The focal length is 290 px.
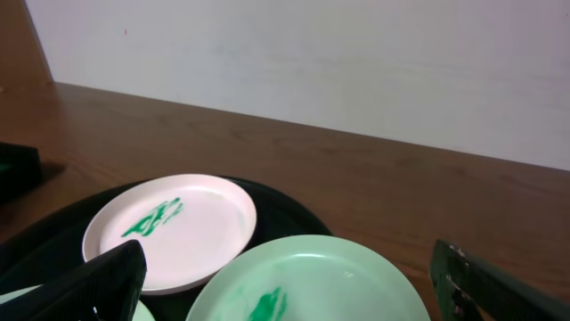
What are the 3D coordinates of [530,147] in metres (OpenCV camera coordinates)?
(0.417, -0.020, 0.481)

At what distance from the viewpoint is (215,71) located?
674 mm

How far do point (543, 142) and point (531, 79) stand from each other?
11.0 cm

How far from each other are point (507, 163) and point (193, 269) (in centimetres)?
55.0

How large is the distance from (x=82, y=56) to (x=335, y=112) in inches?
29.17

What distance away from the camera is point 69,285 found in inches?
2.54

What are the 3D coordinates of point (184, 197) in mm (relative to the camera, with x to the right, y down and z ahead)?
(-134, 53, 398)

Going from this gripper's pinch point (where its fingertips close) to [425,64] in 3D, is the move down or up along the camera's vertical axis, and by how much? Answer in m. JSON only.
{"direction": "up", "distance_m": 0.195}

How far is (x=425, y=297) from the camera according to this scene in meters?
0.28

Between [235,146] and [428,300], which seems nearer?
[428,300]

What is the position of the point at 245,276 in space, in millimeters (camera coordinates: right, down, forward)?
(-36, 114, 280)

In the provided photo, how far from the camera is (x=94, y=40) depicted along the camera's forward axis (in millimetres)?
770

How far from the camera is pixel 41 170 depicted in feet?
1.46

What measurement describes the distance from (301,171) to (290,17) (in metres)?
0.30

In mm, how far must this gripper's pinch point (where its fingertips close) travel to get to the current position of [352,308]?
199

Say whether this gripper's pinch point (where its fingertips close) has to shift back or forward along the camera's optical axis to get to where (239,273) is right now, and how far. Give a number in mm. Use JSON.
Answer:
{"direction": "forward", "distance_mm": 184}

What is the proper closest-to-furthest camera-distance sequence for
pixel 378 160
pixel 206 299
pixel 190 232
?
pixel 206 299, pixel 190 232, pixel 378 160

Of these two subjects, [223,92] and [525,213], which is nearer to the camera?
[525,213]

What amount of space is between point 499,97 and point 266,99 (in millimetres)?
430

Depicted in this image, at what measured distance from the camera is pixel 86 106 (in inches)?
30.14

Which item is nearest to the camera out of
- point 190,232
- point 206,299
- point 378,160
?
point 206,299

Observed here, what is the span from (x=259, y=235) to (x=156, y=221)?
5.21 inches

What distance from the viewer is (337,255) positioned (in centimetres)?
29.4

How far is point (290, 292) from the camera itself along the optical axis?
10.61 inches

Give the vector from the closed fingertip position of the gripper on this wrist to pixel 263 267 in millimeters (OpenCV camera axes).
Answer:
(-19, 73, 194)

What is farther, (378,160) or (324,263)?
(378,160)

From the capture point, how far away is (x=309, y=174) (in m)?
0.48
